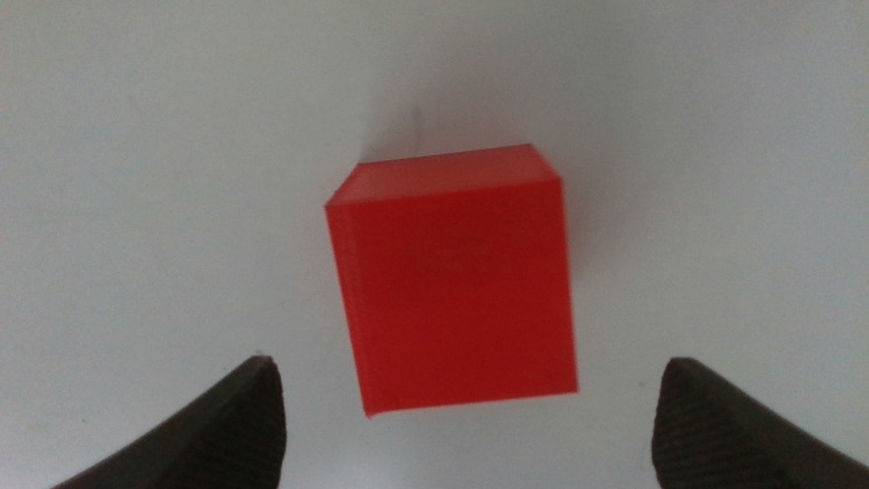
[request] Going by the picture from the wrist, should the gripper shift up or shift down to point at the red cube at [455, 292]?
[reply] Up.
[request] What side-to-side motion aligns the claw with the red cube at [455, 292]?
[reply] 0.002 m to the left.
[request] How far must the jaws travel forward to reach the level of the red cube at [455, 292]?
[reply] Approximately 0.025 m.
